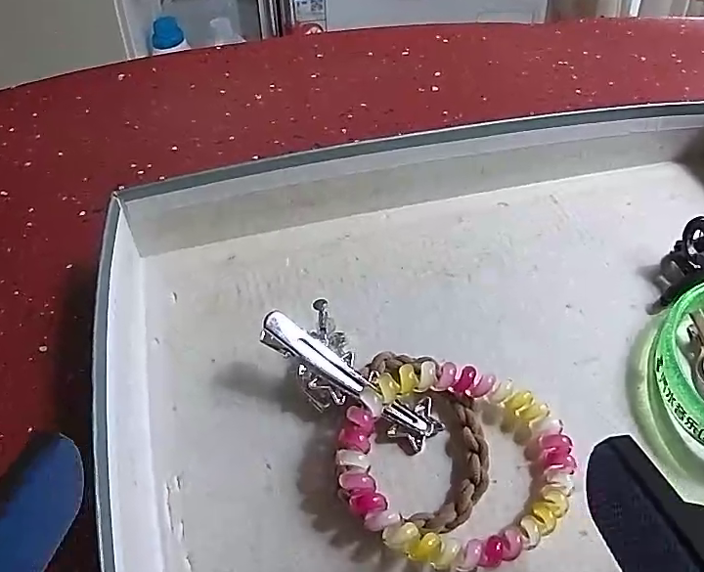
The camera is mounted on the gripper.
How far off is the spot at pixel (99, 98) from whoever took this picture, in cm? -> About 32.7 cm.
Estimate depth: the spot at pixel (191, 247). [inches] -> The spot at pixel (191, 247) sits about 9.4 in away.
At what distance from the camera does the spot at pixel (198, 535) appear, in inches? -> Around 6.6 in.
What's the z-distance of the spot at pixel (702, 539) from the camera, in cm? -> Approximately 7.4 cm.
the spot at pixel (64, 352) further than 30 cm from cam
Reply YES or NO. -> NO
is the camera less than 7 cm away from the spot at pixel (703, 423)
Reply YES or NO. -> NO
